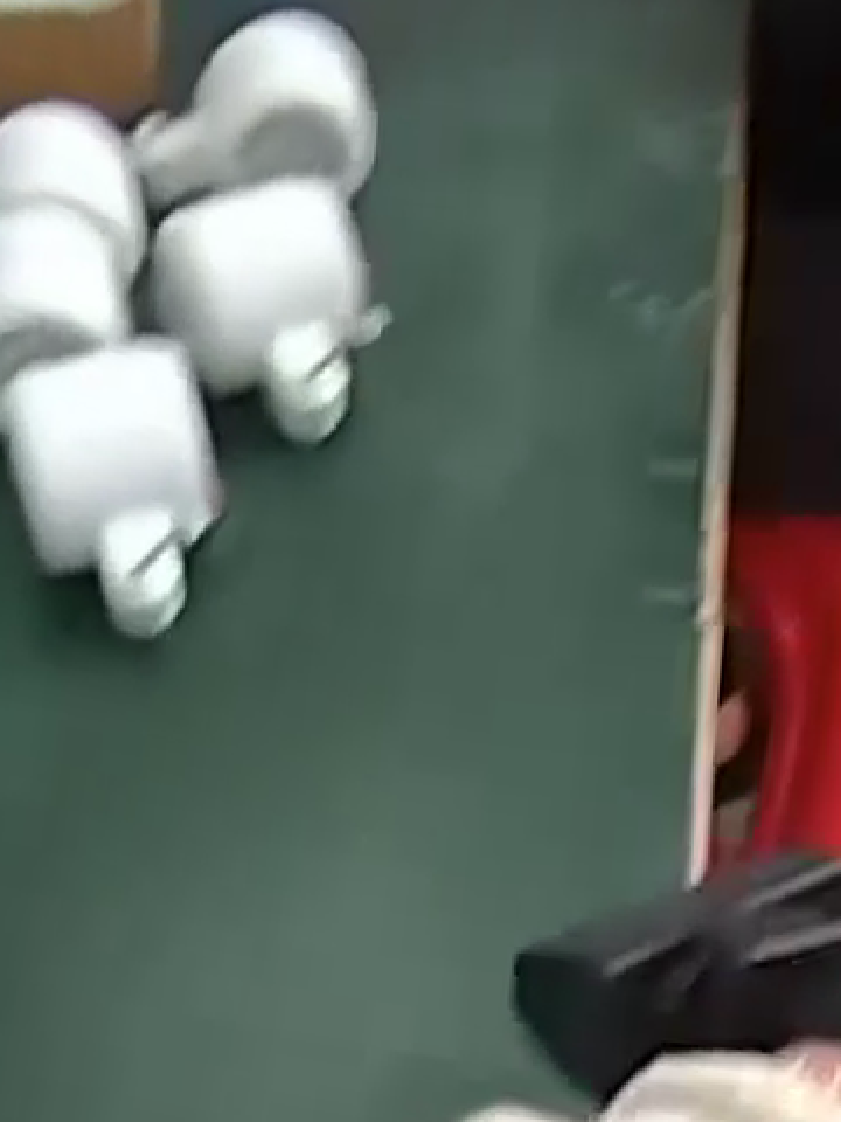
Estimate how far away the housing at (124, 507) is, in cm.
48.2
